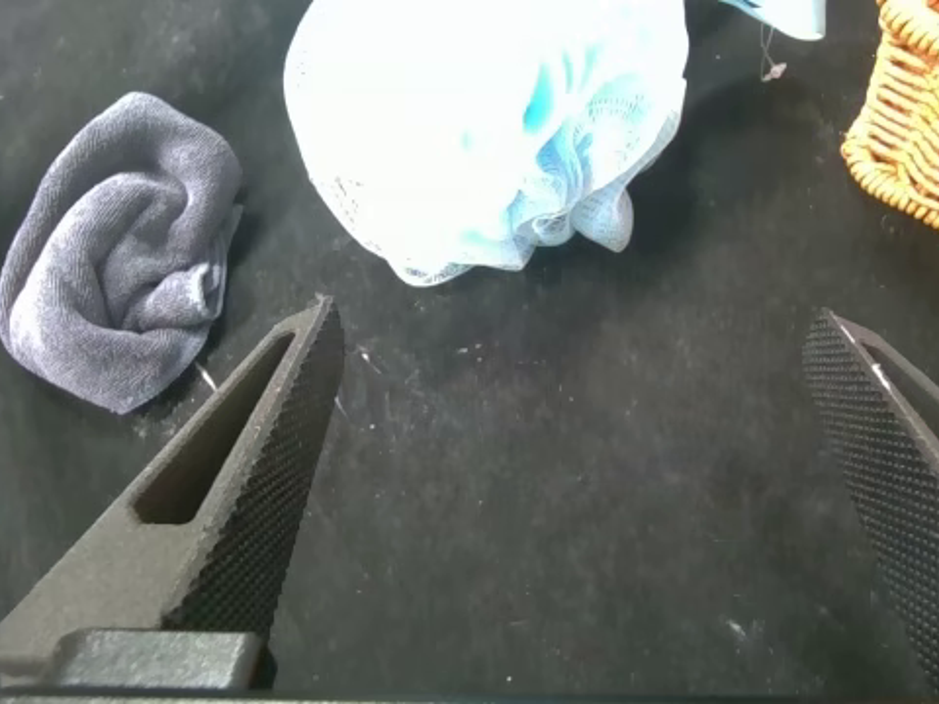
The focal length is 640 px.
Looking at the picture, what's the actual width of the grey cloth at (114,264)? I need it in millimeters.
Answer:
89
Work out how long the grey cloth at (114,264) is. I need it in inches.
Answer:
4.9
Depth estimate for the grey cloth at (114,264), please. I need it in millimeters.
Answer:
262
